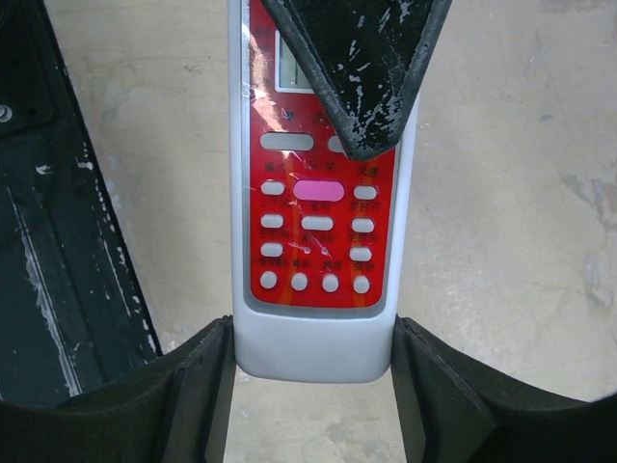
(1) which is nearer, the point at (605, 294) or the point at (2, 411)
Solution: the point at (2, 411)
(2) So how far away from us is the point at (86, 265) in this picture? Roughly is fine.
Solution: approx. 32 cm
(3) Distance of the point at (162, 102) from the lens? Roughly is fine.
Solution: approx. 34 cm
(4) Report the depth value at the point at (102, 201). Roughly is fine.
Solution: approx. 33 cm
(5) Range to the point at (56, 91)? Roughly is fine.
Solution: approx. 33 cm
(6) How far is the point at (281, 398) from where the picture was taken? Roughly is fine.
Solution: approx. 33 cm
